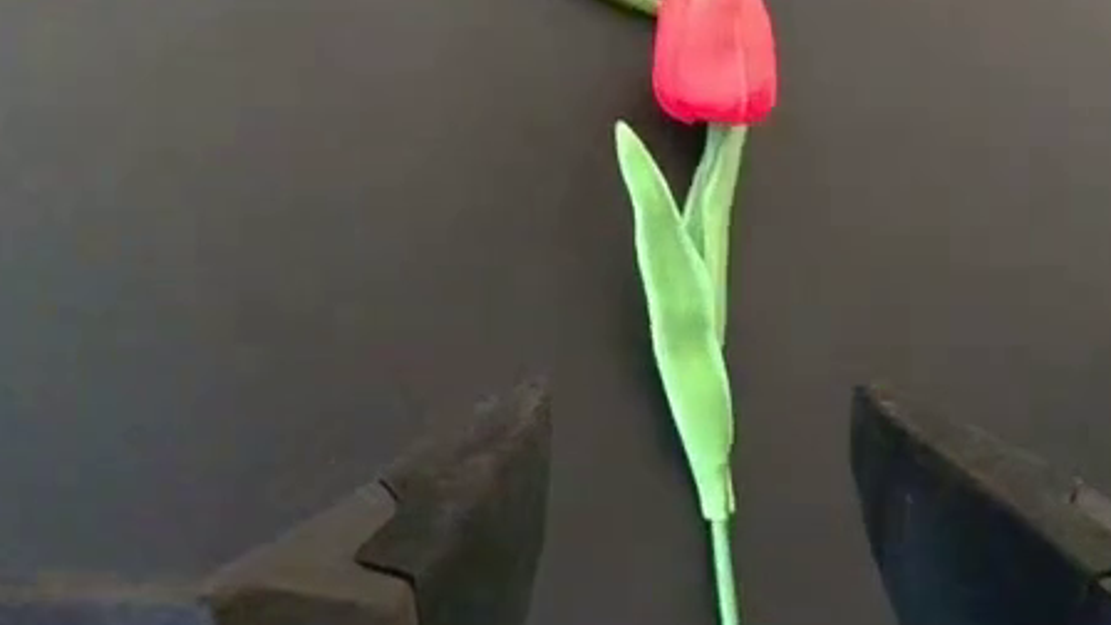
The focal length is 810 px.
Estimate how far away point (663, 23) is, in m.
0.213
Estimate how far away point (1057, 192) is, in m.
0.274
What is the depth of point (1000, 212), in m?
0.264
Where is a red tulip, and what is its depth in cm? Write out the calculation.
Pixel: (712, 28)
Edges: (658, 33), (772, 33)
Size in the image = 772 - 658 = 114 px
Real size ~ 3.0 cm
Depth = focal length * real size / size in the image = 810 * 3.0 / 114 = 21.3 cm
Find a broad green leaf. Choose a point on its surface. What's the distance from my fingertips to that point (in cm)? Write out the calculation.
Where the fingertips would meet: pixel (712, 422), depth ~ 11.0 cm
Broad green leaf: pixel (690, 363), depth ~ 20.6 cm
Forward = object depth - fingertip depth = 20.6 - 11.0 = 9.6 cm
Right of the fingertips ~ 0.3 cm
Down from the fingertips ~ 0.2 cm
Total distance = sqrt(forward**2 + right**2 + down**2) = sqrt(9.6**2 + 0.3**2 + 0.2**2) = 9.6 cm
